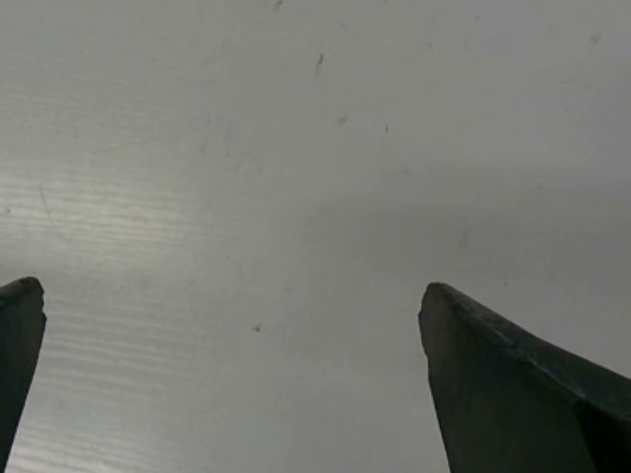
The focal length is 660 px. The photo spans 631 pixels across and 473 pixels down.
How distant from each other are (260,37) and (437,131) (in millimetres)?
90

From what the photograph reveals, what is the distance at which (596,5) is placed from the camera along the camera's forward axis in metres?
0.30

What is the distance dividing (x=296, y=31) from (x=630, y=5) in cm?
14.6

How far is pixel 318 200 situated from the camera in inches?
11.39

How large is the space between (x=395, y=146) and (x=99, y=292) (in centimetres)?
14.5

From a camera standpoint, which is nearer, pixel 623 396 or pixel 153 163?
pixel 623 396

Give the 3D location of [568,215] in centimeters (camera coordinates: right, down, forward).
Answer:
(10.5, -0.9, 28.5)

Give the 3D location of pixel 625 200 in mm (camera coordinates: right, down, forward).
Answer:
(128, -15, 286)

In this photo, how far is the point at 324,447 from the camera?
0.28 metres

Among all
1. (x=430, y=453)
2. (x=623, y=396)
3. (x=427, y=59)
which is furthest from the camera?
(x=427, y=59)

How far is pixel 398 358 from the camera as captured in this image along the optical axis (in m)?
0.28

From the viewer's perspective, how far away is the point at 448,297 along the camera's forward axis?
0.14 metres

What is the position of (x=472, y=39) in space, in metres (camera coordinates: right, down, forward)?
(0.069, -0.087, 0.296)

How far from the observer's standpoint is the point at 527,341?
11.0 centimetres

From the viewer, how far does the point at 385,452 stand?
0.28 m

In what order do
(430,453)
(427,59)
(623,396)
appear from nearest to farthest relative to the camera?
(623,396), (430,453), (427,59)

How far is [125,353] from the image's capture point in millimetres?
283

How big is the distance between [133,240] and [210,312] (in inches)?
1.87

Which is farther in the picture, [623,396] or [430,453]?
[430,453]

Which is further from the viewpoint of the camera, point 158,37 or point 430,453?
point 158,37

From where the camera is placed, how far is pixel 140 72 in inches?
11.78

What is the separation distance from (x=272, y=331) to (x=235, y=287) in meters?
0.03

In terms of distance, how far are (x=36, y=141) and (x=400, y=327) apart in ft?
0.61
